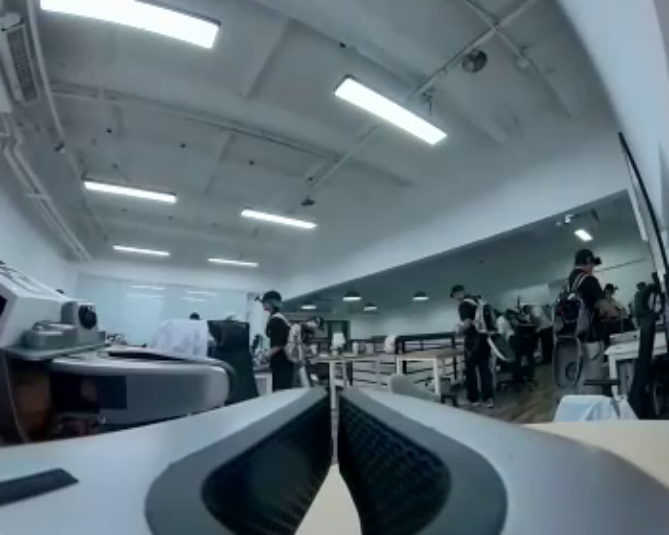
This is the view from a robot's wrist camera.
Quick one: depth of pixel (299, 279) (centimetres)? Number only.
586.7
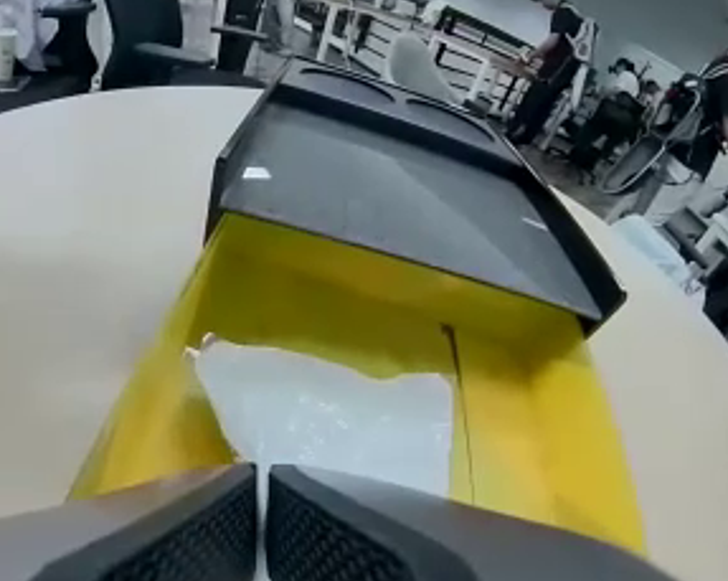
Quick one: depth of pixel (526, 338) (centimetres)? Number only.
25.8
